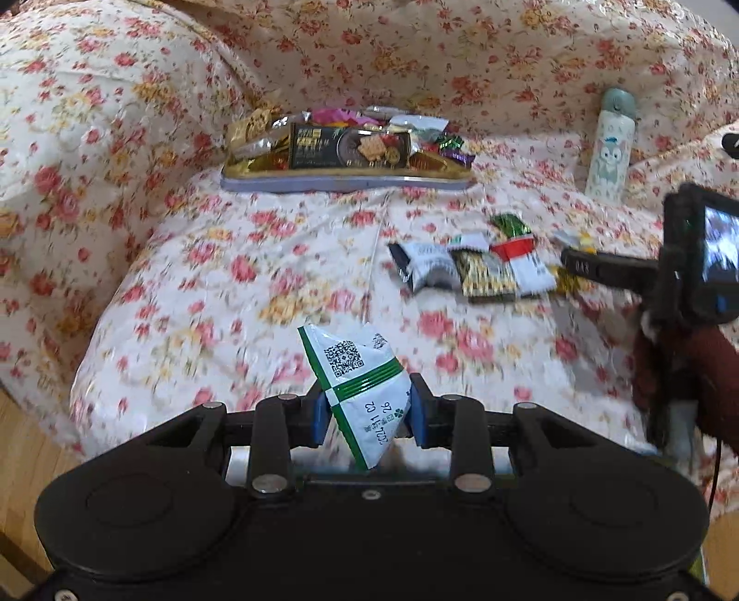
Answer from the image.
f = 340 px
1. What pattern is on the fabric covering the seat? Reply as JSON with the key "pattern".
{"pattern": "floral"}
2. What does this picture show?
A black gripper holds a small packet in front of a fabric-covered seat with a tray of snacks, some loose packets and a bottle on it, while another handheld device is seen at the right.
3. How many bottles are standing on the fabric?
There is one bottle.
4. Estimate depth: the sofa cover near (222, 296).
26.3 cm
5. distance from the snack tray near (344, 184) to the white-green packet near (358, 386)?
29.2 cm
